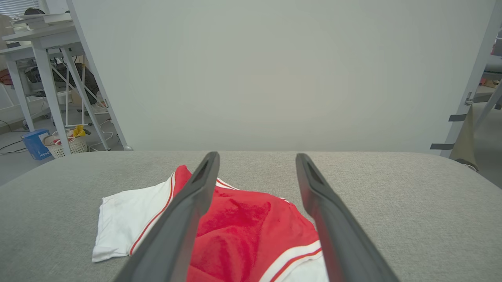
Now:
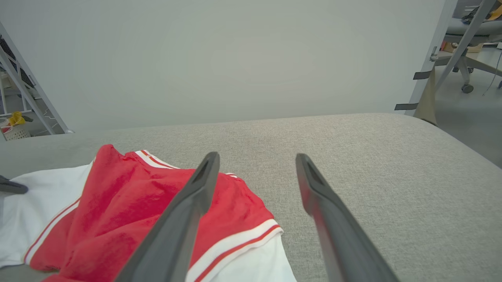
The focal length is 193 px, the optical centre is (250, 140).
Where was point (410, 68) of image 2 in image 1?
[445, 110]
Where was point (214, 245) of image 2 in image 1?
[283, 253]
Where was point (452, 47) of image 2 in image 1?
[494, 83]
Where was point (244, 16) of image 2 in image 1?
[289, 62]
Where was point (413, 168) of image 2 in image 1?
[446, 208]
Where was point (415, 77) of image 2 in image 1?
[450, 119]
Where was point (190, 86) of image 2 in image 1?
[236, 116]
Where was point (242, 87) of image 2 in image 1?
[282, 120]
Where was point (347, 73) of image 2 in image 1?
[382, 112]
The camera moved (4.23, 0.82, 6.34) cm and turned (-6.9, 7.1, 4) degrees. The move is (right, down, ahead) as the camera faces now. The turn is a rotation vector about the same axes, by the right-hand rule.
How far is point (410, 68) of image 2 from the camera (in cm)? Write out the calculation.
In image 1: (445, 110)
Lens distortion: too large to triangulate
Depth: about 50.5 cm
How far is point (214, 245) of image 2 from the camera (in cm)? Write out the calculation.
In image 1: (283, 253)
Lens distortion: small
Corrected for the turn = (283, 253) rotated by (6.9, -7.1, -4) degrees = (264, 221)
Shift in x = 264 - 214 = 50 px
Pixels from centre = 264 - 250 = 14 px
Depth = (focal length * move right - pixels from centre * move ahead) / shift = (193 * 4.23 - 14 * 6.34) / 50 = (816.39 - 88.76) / 50 = 727.63 / 50 = 14.6 cm
